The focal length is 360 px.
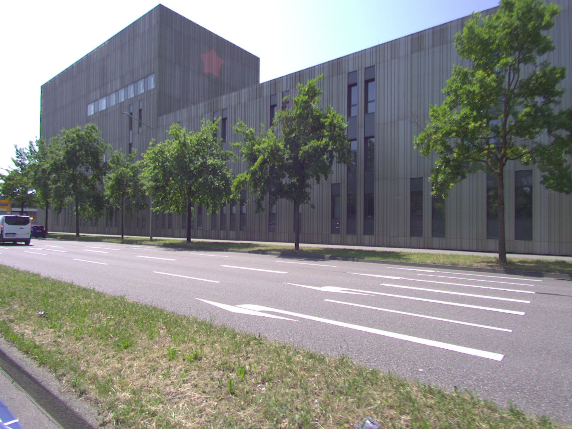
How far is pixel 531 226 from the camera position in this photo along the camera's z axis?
19515 millimetres

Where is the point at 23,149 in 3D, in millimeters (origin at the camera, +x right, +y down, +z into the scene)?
(-32631, -7827, 42530)

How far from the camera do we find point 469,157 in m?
14.4

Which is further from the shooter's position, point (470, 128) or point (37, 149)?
point (37, 149)

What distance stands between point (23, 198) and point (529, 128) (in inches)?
2210

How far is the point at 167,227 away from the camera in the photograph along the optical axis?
3946 cm

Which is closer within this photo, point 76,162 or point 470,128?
point 470,128

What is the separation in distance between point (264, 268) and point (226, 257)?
16.8 ft

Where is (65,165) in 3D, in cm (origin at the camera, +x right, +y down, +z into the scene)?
(-2409, -521, 3773)

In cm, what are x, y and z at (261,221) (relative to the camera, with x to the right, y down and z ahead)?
(-218, 62, 3091)

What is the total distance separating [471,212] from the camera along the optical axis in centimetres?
2116

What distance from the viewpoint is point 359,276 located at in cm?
1115

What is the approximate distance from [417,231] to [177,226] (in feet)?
82.8

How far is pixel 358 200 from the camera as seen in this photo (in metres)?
25.5

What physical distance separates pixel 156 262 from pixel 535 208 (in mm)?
19090

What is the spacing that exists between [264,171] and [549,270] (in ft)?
43.8

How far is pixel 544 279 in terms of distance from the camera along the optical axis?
11455 millimetres

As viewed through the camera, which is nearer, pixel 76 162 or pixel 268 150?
pixel 268 150

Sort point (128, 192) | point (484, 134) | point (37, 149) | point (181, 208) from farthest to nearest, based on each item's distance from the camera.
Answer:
1. point (37, 149)
2. point (128, 192)
3. point (181, 208)
4. point (484, 134)

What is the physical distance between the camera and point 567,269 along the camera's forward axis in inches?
494

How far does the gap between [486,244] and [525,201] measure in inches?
114

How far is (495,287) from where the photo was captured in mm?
9402

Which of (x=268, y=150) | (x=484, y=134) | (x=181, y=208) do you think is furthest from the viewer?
(x=181, y=208)
